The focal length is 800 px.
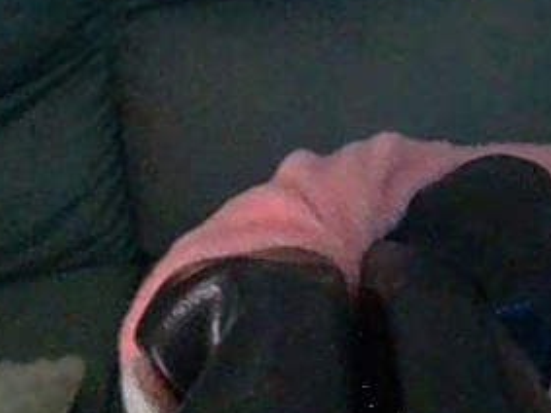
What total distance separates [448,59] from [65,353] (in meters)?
0.407

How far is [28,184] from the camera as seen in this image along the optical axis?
71.2cm

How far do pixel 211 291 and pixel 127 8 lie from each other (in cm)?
68.2

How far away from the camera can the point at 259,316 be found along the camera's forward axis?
0.072 m

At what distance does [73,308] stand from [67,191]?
109 mm

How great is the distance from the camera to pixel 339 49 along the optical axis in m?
0.701

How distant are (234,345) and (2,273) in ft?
2.269

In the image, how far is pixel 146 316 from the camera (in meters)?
0.099

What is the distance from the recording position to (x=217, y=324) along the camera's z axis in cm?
8.1

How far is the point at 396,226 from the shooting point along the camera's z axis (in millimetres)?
112

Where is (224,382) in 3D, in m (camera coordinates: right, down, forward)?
(-0.004, 0.015, 0.065)

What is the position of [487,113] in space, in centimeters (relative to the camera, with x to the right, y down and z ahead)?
(18.7, -8.1, 69.8)

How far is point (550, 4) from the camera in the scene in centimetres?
69.8

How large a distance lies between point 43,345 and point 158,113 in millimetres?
231

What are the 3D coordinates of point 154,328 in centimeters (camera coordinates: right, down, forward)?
(-1.5, 1.5, 9.6)

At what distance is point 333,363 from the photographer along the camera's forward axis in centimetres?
6.6

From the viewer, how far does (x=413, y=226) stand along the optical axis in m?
0.108

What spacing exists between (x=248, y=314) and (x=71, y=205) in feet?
2.212
